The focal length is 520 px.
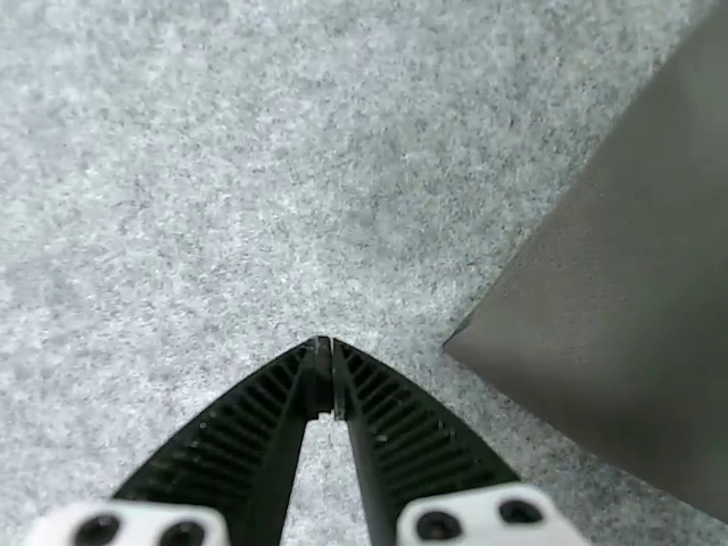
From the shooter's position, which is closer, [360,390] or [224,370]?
[360,390]

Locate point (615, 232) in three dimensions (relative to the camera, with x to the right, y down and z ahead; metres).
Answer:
(0.071, -0.009, 0.139)

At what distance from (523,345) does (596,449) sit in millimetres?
41

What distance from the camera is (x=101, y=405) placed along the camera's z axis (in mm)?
166

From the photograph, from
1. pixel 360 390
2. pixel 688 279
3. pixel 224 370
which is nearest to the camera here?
pixel 360 390

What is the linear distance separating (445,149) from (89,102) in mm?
104

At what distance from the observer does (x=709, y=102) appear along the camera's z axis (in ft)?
0.436

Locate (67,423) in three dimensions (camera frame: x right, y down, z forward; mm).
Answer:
(-91, 51, 168)

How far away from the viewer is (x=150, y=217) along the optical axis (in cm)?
15.5

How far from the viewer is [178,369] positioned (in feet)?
0.534

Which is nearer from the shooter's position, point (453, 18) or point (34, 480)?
point (453, 18)

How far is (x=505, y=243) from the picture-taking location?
15.0 centimetres

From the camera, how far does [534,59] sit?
142 millimetres

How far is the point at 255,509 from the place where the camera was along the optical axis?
0.080 m

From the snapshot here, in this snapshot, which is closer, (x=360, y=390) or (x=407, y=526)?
(x=407, y=526)

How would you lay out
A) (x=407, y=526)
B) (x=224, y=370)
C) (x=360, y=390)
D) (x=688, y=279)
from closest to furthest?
(x=407, y=526), (x=360, y=390), (x=688, y=279), (x=224, y=370)

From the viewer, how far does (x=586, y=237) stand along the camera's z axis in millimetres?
140

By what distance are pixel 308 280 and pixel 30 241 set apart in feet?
0.283

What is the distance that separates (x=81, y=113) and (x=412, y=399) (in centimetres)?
12.5

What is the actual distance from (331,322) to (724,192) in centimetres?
11.1

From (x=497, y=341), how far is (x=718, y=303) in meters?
0.058

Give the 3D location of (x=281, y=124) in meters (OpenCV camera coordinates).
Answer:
(-0.020, -0.041, 0.149)

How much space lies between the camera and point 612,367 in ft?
0.476
